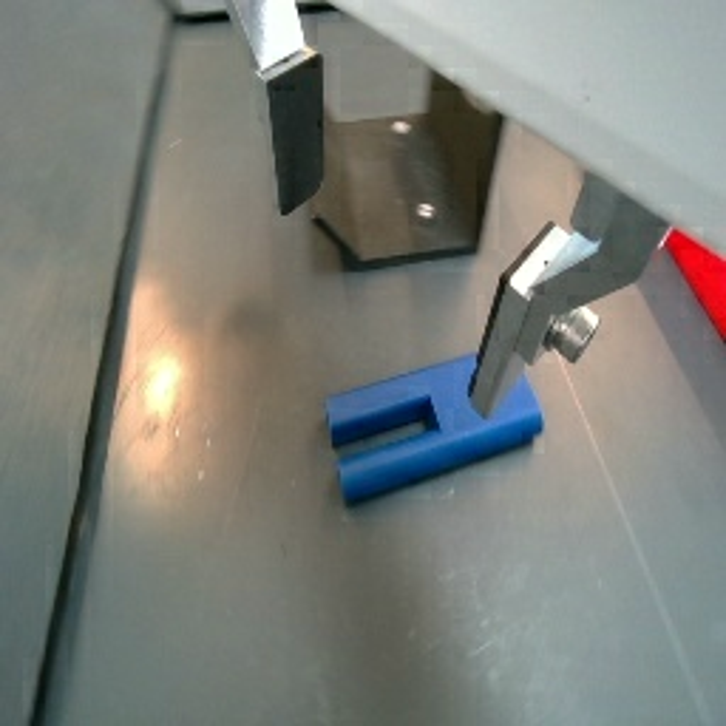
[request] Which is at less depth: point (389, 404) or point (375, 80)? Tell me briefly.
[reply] Of point (389, 404) and point (375, 80), nearest the camera position is point (389, 404).
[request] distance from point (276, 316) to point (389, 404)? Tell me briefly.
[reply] Taking depth into account, point (276, 316) and point (389, 404) are 8.6 centimeters apart.
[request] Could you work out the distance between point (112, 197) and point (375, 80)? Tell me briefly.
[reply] From point (112, 197) to point (375, 80) it is 22.8 centimeters.
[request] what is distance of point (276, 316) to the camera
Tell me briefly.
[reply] Looking through the camera, point (276, 316) is about 26.2 centimeters away.
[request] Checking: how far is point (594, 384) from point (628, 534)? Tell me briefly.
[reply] The distance separating point (594, 384) and point (628, 534) is roughly 6.3 centimeters.
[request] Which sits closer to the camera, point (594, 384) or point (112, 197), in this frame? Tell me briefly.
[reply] Of the two, point (594, 384) and point (112, 197), the one nearest the camera is point (594, 384).
